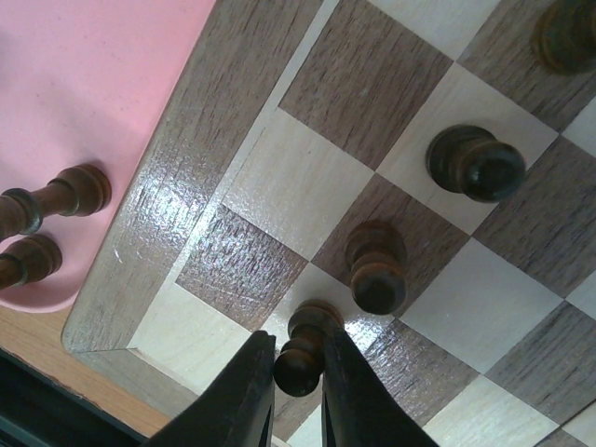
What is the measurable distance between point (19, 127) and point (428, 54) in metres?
0.137

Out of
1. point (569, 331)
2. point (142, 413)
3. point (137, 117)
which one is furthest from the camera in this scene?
point (142, 413)

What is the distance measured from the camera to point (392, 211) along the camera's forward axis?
95mm

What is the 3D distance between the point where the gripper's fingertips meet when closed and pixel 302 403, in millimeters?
35

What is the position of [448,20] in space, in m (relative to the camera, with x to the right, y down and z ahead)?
(0.033, -0.045, 0.081)

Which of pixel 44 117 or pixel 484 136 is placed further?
pixel 44 117

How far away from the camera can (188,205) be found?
0.104 metres

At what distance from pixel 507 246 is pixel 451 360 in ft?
0.123

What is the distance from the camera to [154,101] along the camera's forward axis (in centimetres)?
11.8

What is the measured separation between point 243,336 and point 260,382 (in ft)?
0.138

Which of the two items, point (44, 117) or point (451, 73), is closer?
point (451, 73)

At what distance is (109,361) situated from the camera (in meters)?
0.126

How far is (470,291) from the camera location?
3.87 inches

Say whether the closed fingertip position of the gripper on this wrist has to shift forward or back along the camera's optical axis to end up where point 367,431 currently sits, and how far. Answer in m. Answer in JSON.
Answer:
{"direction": "back", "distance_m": 0.044}

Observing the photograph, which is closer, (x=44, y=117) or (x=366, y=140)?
(x=366, y=140)

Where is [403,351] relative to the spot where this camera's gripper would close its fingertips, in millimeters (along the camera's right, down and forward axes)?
(30, 4, 12)

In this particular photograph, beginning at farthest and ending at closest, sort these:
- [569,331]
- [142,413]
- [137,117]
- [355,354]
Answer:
[142,413], [137,117], [569,331], [355,354]

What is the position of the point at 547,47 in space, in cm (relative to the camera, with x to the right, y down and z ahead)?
(5.2, -3.6, 7.5)

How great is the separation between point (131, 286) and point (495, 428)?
0.121 metres

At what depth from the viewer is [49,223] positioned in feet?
0.455

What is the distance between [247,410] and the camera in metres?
0.063

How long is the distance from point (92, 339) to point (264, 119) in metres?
0.096

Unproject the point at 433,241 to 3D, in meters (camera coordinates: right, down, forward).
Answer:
(0.036, 0.005, 0.096)

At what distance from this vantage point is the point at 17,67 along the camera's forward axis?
122 mm

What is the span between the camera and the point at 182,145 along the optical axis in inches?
3.90

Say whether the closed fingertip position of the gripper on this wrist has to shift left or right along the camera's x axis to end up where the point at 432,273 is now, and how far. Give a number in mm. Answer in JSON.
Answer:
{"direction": "right", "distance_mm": 35}

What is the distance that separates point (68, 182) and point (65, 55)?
42 millimetres
